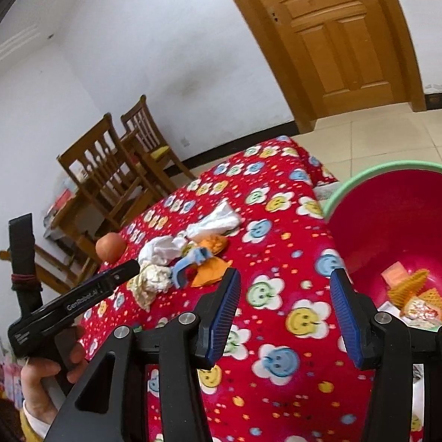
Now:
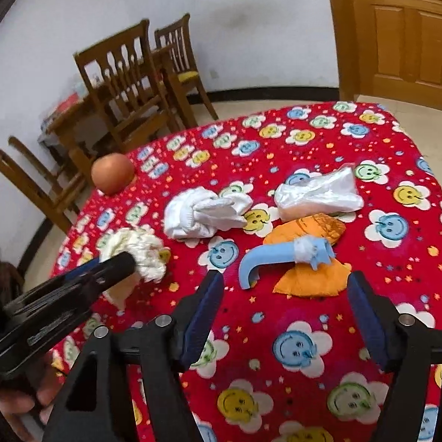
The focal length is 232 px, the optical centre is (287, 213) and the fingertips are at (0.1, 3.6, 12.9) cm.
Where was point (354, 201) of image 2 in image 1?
[234, 221]
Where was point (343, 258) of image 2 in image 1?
[227, 258]
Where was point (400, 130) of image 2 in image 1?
[288, 153]
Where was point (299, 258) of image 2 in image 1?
[190, 260]
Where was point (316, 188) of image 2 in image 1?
[207, 220]
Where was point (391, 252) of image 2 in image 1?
[256, 245]
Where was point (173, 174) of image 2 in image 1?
[148, 238]
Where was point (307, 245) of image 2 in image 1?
[192, 252]
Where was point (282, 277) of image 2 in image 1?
[195, 277]
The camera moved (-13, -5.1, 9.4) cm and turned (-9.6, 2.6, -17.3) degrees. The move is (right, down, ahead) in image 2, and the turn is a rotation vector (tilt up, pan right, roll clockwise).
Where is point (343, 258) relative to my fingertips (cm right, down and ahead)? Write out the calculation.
Match in image 1: (227, 258)
Lens distortion: small
With the camera's turn undone = (227, 258) rotated by (9.6, -2.6, 17.3) degrees = (212, 198)
Shift in x = 212 - 343 = -131 px
Pixels from centre = 212 - 287 = -75 px
Depth = (focal length * move right - pixels from centre * move ahead) / shift = (232 * (-13) - (-75) * 9.4) / (-131) = (-3016 - (-705)) / (-131) = -2311 / (-131) = 17.6 cm
Right of the camera = (x - centre x) * depth / focal length = (343 - 287) * 17.6 / 232 = 4.2 cm
Down from the camera = (y - centre y) * depth / focal length = (258 - 213) * 17.6 / 232 = 3.4 cm
Offset = (right, down, depth) - fingertips = (4.2, 3.4, 17.6) - (0.1, 3.6, 12.9) = (4.1, -0.2, 4.7) cm
Would the fingertips close on that exact spot? no
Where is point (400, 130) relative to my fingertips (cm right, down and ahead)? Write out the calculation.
Match in image 1: (288, 153)
Lens distortion: too large to triangulate
Depth by eye ~ 27.4 cm
Right of the camera ~ 15.4 cm
Down from the camera ~ -11.4 cm
Offset = (right, down, depth) - fingertips = (15.4, -11.4, 27.4) - (0.1, 3.6, 12.9) = (15.3, -15.0, 14.5) cm
Would the fingertips close on that exact spot? no
